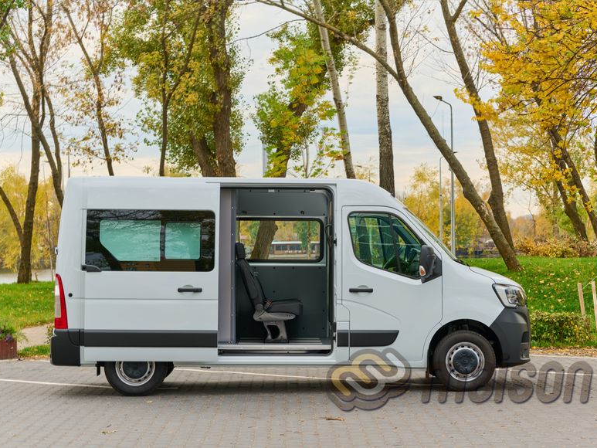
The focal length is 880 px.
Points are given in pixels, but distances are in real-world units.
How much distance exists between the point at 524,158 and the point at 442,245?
33.2 meters

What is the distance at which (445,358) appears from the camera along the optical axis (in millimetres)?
10014

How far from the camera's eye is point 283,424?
27.7 ft

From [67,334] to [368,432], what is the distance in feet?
12.7

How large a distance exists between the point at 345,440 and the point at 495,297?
126 inches

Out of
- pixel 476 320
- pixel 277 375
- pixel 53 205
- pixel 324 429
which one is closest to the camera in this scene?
pixel 324 429

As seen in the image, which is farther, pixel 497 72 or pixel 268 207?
pixel 497 72

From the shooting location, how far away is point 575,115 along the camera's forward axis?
16.3 m

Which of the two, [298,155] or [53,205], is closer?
[298,155]

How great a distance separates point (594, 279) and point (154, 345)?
15973mm

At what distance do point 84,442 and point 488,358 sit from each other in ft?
15.4

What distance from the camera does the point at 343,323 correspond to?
10025 mm

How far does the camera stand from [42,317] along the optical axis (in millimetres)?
23013

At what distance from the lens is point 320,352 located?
10271 millimetres

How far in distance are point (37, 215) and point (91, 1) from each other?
4634 cm

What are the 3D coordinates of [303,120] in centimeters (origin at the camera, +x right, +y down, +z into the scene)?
(12, -264, 2222)

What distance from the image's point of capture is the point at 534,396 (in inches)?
395

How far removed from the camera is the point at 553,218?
5678 cm

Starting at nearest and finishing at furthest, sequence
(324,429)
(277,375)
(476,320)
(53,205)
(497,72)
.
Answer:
(324,429)
(476,320)
(277,375)
(497,72)
(53,205)

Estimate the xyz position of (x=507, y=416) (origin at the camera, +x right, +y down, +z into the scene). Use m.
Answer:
(2.10, 1.94, 8.77)

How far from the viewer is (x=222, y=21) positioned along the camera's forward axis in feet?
78.8

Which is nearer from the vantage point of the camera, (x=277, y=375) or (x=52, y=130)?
(x=277, y=375)

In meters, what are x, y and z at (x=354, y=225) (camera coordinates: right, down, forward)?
(0.66, 0.02, 10.17)
